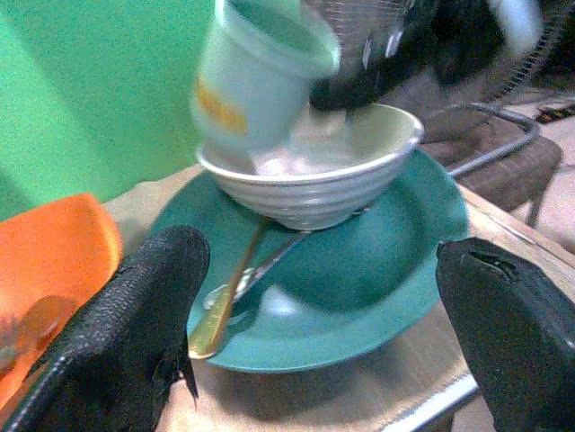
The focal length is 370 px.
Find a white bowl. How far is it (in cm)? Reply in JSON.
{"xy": [308, 184], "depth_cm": 19.5}
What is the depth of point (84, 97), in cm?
33.0
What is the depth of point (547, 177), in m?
0.745
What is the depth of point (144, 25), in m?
0.321
